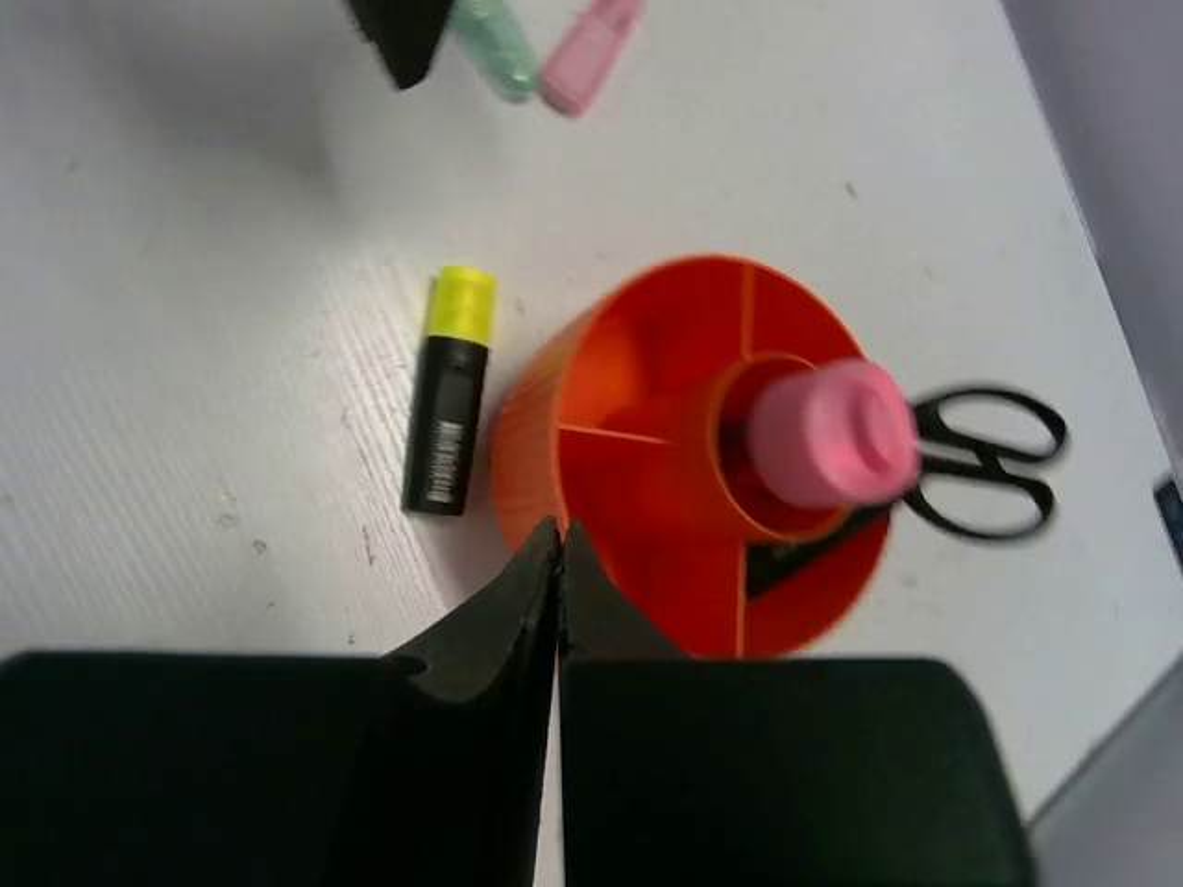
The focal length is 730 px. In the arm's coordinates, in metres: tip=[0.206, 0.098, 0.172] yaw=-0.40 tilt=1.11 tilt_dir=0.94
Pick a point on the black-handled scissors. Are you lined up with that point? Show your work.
Black-handled scissors: at (980, 462)
Spot straight below the gripper: (408, 554)
Gap right in the image: about 0.190 m
Gap up in the image: about 0.035 m
Image right, in the arm's axes = (cos(yaw), sin(yaw)) = (cos(-0.40), sin(-0.40)) = (0.921, -0.389)
Image up, in the arm's axes = (-sin(yaw), cos(yaw)) = (0.389, 0.921)
Move = gap right * image right + gap up * image up = 0.190 * (0.921, -0.389) + 0.035 * (0.389, 0.921) = (0.189, -0.042) m
Goal = tip + move = (0.206, 0.098) + (0.189, -0.042) = (0.395, 0.056) m
Length of the move = sqrt(0.189^2 + (-0.042)^2) = 0.194 m
Lined up (within 0.02 m)? 0.194 >= 0.02, so no
